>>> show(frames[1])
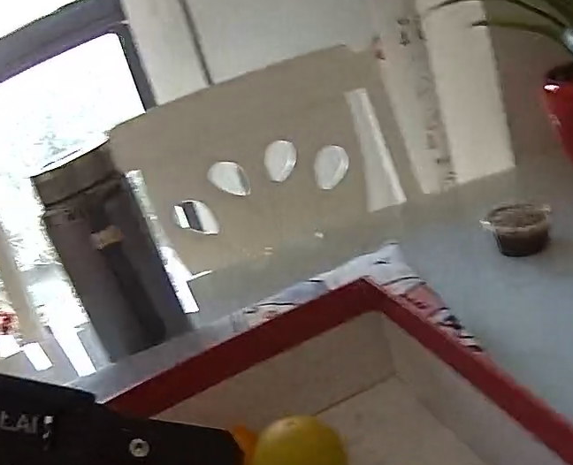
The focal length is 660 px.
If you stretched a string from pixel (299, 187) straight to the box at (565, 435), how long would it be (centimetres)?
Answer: Approx. 63.5 cm.
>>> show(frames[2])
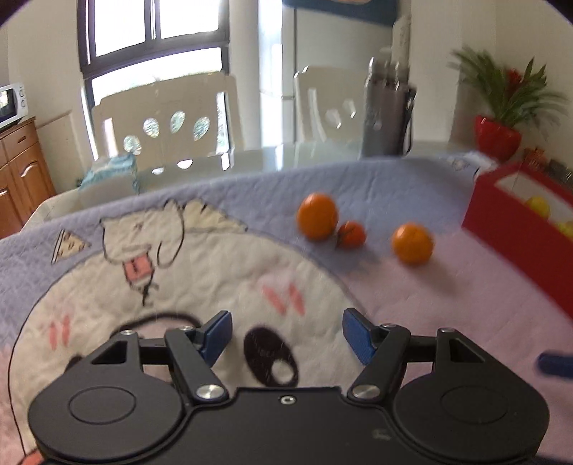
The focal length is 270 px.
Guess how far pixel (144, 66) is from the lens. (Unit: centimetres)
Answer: Approx. 125.0 cm.
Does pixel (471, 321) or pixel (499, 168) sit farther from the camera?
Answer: Pixel (499, 168).
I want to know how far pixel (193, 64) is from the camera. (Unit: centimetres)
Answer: Approx. 136.6 cm.
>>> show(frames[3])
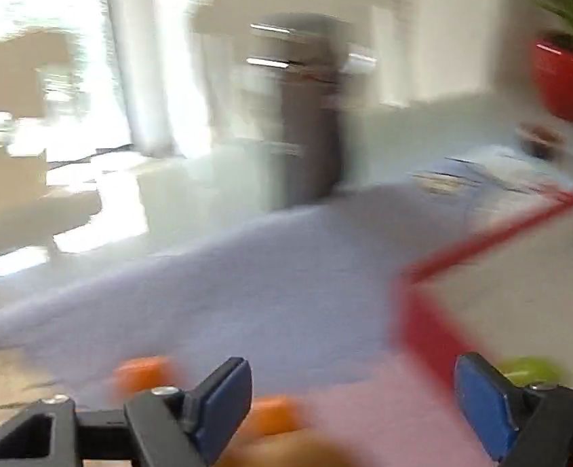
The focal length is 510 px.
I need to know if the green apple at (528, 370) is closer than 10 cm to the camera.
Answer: No.
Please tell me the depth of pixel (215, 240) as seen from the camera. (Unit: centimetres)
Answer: Approx. 43.0 cm.
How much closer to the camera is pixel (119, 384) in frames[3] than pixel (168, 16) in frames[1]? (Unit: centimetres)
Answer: 84.9 cm.
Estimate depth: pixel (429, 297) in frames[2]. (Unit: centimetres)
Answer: Approx. 18.2 cm.
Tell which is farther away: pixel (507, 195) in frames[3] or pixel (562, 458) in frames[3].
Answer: Pixel (507, 195) in frames[3].
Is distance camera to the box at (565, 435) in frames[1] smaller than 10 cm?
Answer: No.
